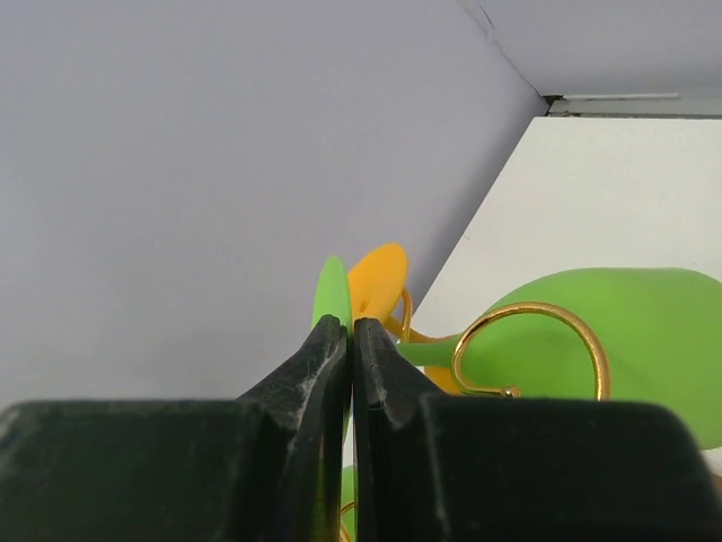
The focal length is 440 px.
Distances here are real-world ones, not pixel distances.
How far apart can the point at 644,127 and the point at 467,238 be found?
0.27 meters

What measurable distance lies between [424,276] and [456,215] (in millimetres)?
112

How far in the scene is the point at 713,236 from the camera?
0.42 m

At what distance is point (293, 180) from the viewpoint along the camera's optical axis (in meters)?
0.59

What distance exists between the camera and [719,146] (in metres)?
0.46

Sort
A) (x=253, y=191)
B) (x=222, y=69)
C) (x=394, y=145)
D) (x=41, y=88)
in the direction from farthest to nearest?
(x=394, y=145)
(x=253, y=191)
(x=222, y=69)
(x=41, y=88)

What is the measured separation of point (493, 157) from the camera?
0.72 meters

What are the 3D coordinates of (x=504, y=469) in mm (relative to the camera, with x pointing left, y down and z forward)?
(-10, 14, 31)

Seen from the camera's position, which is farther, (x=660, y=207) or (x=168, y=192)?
(x=168, y=192)

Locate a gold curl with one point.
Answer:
(530, 350)

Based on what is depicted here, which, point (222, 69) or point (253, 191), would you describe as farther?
point (253, 191)

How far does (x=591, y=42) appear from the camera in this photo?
53.0cm

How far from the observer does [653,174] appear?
1.638 ft

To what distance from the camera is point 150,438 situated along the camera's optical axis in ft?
0.10

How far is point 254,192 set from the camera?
0.57 m

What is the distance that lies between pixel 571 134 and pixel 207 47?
492 mm

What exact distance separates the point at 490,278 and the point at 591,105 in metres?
0.29

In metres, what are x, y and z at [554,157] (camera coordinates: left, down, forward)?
(-0.279, -0.156, 0.626)
